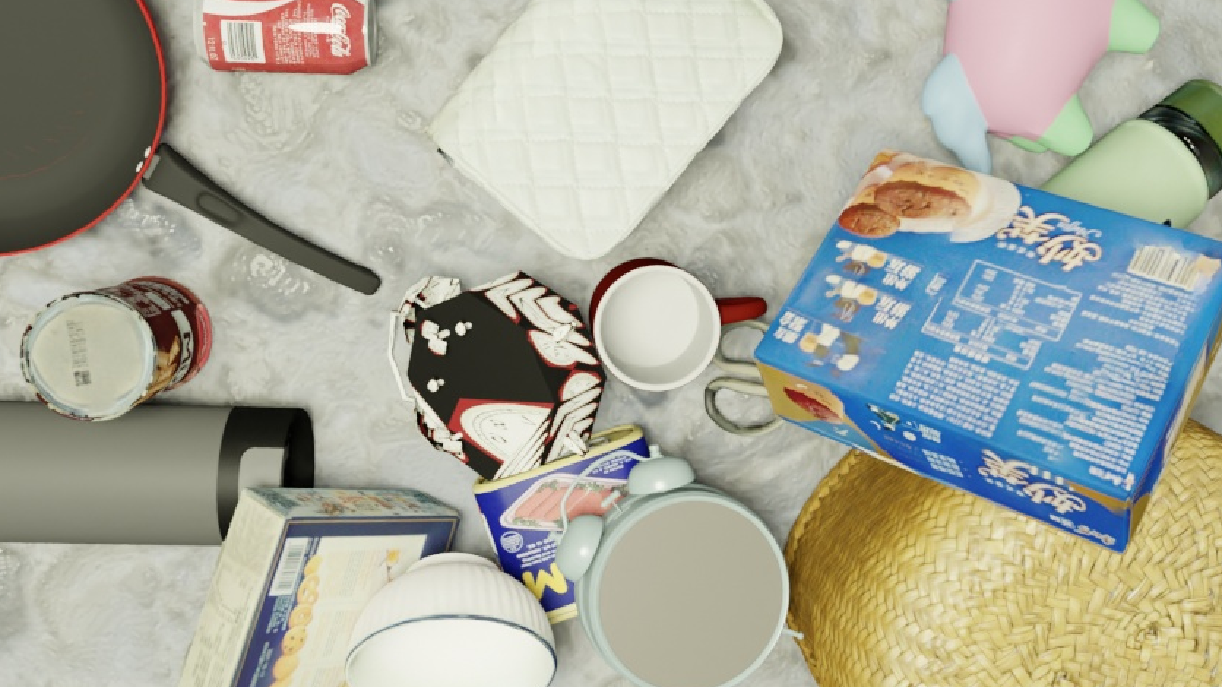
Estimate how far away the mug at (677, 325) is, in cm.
80.6
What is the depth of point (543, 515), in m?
0.798
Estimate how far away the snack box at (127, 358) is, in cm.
75.6
